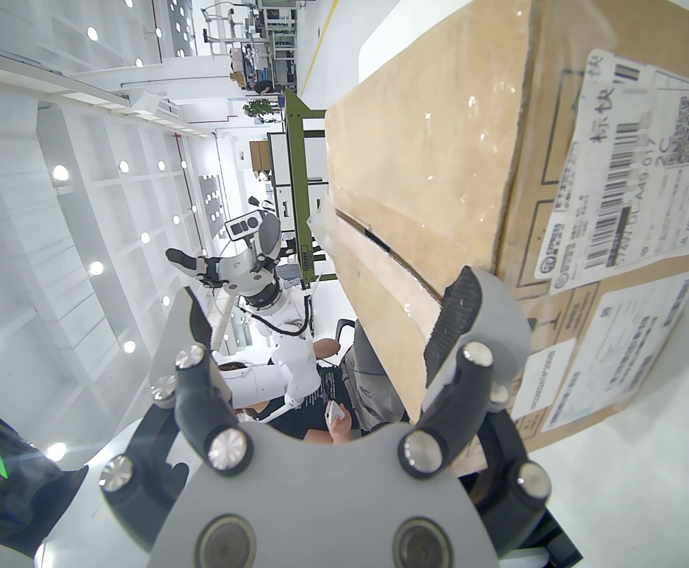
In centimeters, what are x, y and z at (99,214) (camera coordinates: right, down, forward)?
(-393.7, -102.4, 419.7)

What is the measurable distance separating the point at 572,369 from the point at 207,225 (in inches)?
301.24

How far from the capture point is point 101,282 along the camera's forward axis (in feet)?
14.393

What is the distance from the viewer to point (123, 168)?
15.663 feet

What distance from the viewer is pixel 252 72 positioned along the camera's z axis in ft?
16.711

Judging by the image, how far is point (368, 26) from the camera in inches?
74.95

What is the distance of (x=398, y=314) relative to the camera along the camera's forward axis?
0.183 m

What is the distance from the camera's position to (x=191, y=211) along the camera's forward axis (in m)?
6.767

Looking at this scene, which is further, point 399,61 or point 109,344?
point 109,344

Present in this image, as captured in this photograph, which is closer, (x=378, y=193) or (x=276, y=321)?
(x=378, y=193)

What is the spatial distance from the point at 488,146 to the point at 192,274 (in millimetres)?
350

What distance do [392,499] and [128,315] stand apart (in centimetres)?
601.1

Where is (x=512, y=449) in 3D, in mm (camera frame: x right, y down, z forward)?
(49, 47, 64)

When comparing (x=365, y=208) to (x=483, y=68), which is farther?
(x=365, y=208)

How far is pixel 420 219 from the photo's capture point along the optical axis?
0.440 feet

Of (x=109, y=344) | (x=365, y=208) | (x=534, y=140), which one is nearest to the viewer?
(x=534, y=140)

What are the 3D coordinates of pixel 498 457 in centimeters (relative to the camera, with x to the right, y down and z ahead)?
(4.5, 4.9, 6.4)

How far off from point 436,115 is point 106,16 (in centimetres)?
716.4

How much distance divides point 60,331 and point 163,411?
5.389m

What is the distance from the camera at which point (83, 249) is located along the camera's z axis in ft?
13.636

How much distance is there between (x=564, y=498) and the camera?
0.753 feet

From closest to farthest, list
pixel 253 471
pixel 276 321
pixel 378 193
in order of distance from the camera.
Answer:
pixel 253 471, pixel 378 193, pixel 276 321

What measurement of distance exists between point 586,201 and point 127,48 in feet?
24.325
